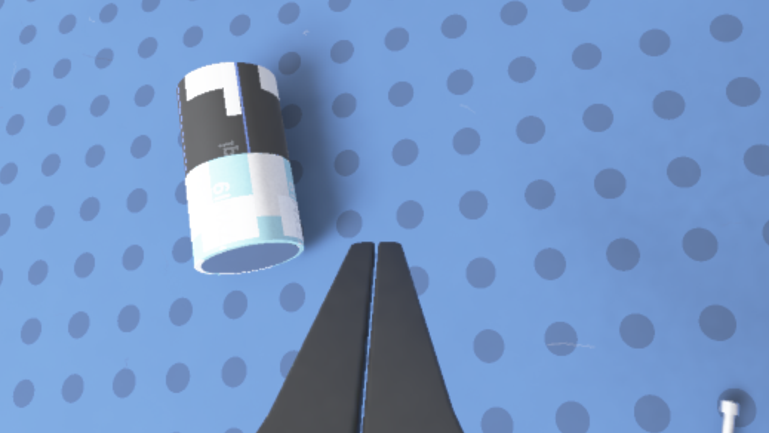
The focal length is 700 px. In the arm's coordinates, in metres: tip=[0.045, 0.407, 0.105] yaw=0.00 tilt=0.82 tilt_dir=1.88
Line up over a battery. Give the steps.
Battery: at (237, 169)
Going straight down, the gripper lands at: (456, 282)
Error right in the picture ≈ -0.059 m
Error up in the picture ≈ 0.033 m
Picture right, in the arm's axes = (cos(yaw), sin(yaw)) = (cos(0.00), sin(0.00)) = (1.000, 0.000)
Picture up, in the arm's axes = (-sin(yaw), cos(yaw)) = (0.000, 1.000)
Move = error right * picture right + error up * picture up = -0.059 * (1.000, 0.000) + 0.033 * (0.000, 1.000) = (-0.059, 0.033) m
New position = tip + move = (0.045, 0.407) + (-0.059, 0.033) = (-0.014, 0.440) m
Distance to move = sqrt((-0.059)^2 + 0.033^2) = 0.068 m
Already lined up (within 0.02 m)? 0.068 >= 0.02, so no
